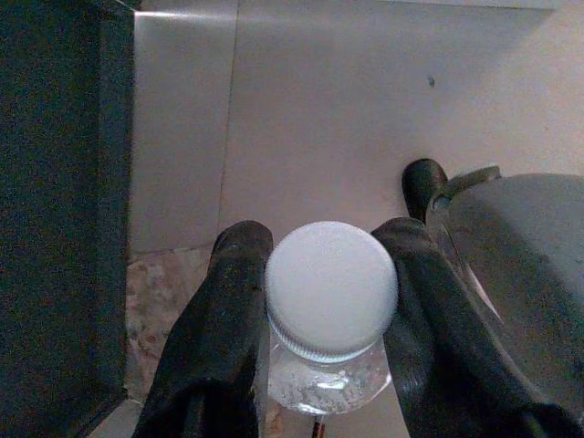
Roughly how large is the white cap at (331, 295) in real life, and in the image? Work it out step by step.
Actual size ~ 2.9 cm
Opposite edges: (331, 222), (331, 361)
Apparent size = 361 - 222 = 139 px
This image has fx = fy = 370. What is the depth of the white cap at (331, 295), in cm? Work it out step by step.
Distance from the camera = focal length * actual size / apparent size = 370 * 2.9 / 139 = 7.7 cm
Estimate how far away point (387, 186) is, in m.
0.648
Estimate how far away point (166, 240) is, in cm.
76.8
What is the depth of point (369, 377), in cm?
10.0
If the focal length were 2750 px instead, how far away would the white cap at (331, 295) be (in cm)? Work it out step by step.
Distance from the camera = focal length * actual size / apparent size = 2750 * 2.9 / 139 = 57.4 cm
